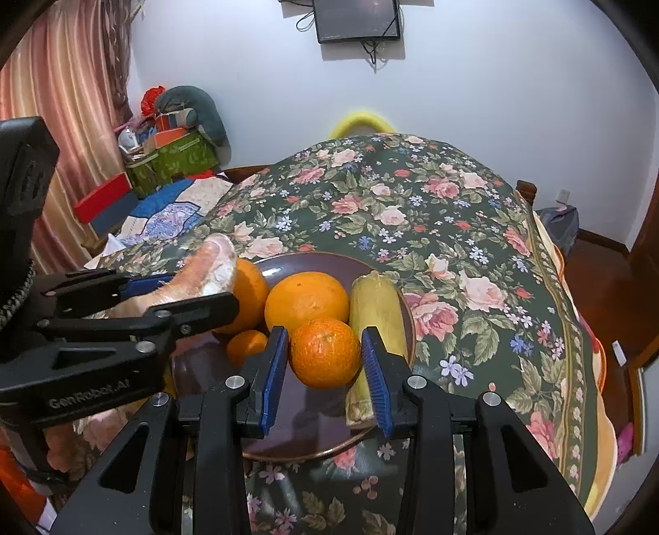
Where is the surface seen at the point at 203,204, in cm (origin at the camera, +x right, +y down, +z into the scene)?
(-42.5, -24.6, 82.5)

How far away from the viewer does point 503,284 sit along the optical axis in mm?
223

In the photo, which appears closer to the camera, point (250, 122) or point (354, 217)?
point (354, 217)

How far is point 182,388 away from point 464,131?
1.432 m

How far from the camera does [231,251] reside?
0.527 ft

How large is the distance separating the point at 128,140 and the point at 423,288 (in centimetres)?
197.4

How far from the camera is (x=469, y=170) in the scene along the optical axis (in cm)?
40.1

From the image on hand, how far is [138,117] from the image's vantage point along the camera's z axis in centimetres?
124.6

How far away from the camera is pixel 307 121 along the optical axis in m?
1.233

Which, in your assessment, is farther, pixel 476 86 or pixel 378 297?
pixel 476 86

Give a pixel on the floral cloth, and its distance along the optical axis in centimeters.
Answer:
(474,231), 28.9 centimeters

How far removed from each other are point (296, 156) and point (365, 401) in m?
0.538

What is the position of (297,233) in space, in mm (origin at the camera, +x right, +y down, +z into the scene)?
(-33, -54, 338)

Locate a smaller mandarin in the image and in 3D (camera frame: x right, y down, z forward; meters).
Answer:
[246, 347], at (-0.053, 0.052, 0.169)

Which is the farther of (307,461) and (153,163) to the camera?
(153,163)

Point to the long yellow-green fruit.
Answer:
(379, 322)

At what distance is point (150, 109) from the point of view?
125.0 cm

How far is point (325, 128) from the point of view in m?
1.237

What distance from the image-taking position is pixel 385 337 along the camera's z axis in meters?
0.139

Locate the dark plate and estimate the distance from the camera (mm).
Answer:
(313, 264), 247 mm

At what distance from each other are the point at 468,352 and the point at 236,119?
5.451ft
